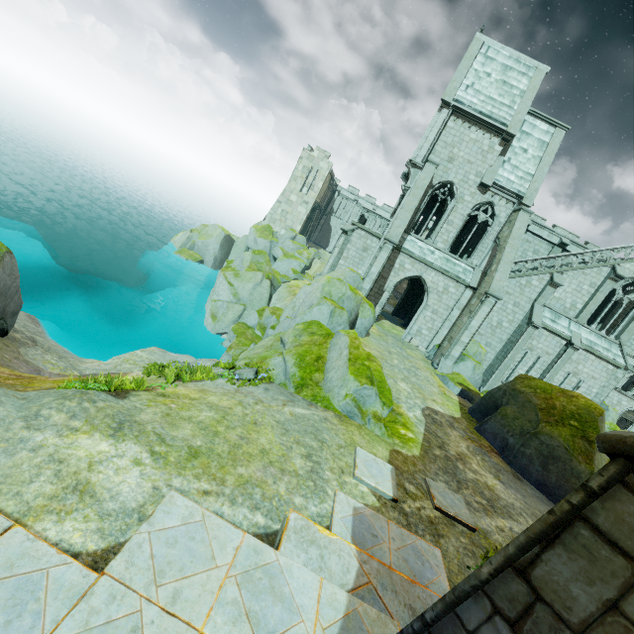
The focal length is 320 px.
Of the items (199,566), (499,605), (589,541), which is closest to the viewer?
(589,541)

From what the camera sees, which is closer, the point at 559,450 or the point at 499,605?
the point at 499,605

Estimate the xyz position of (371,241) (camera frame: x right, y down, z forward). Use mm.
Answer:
(4263, -5876, 24578)

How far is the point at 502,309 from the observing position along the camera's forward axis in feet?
79.8

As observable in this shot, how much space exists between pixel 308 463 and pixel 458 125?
24.5 metres

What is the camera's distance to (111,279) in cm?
3684

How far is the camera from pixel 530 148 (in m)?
22.6

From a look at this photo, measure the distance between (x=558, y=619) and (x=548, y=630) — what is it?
0.12m

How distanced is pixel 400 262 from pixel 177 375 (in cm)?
1889

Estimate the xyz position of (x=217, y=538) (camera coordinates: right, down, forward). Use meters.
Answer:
(-1.26, 2.80, 4.02)

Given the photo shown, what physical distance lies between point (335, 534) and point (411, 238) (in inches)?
858

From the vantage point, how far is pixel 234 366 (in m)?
9.30

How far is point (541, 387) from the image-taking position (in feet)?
46.1

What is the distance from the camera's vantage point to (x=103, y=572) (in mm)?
3182

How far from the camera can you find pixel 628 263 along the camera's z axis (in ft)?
72.8

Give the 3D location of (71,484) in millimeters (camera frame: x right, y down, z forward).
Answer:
(-3057, 2094, 3953)

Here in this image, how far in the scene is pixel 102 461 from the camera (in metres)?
4.41

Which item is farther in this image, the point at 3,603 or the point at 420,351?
the point at 420,351

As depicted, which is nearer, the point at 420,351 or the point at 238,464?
the point at 238,464

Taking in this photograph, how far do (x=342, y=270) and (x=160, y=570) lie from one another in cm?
1790

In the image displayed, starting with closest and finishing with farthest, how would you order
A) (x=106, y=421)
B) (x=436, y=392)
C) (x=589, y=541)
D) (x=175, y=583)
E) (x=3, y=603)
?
(x=589, y=541), (x=3, y=603), (x=175, y=583), (x=106, y=421), (x=436, y=392)

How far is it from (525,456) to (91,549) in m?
13.4

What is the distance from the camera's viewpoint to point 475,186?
22422 millimetres
